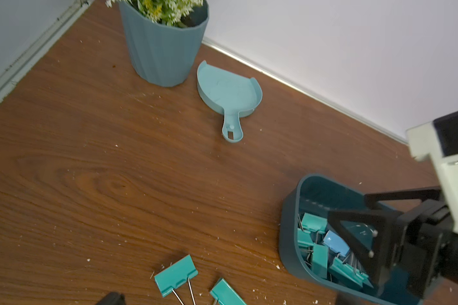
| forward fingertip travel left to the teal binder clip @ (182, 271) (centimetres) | 13.9 |
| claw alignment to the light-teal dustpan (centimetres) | 1.2 to the right, 1.4 up |
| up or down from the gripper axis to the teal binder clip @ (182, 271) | down |
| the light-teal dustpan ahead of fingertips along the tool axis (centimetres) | 42.5 |
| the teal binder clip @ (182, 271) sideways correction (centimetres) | 5.9 to the left |
